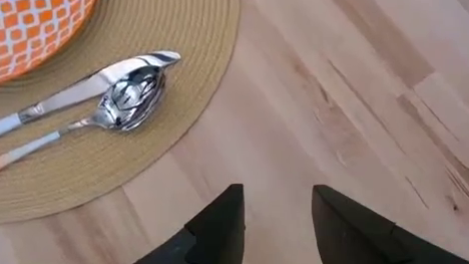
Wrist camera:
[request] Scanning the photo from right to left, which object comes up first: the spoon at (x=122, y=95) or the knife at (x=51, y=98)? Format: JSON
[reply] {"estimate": "the spoon"}
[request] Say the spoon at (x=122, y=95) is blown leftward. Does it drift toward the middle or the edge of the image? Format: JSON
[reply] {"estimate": "the edge"}
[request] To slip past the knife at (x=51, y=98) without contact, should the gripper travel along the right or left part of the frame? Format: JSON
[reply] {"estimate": "right"}
